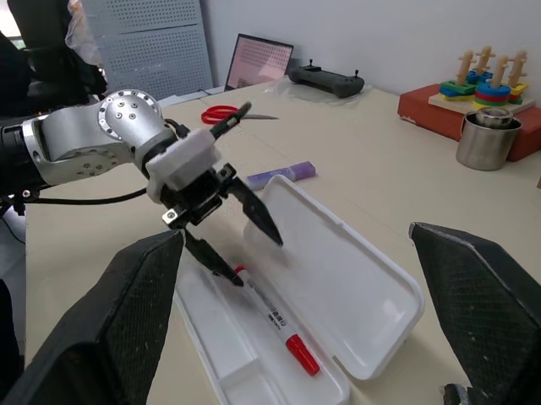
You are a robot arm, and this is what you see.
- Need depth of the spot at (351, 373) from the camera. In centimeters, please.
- Somewhere near 25.0 centimeters.
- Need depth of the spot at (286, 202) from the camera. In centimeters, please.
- Somewhere near 33.6 centimeters.
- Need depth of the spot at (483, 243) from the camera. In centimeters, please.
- Somewhere near 7.6 centimeters.
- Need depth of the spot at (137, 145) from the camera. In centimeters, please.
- Somewhere near 29.0 centimeters.
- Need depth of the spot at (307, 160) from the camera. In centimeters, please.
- Somewhere near 56.0 centimeters.
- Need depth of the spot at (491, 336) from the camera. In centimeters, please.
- Somewhere near 6.7 centimeters.
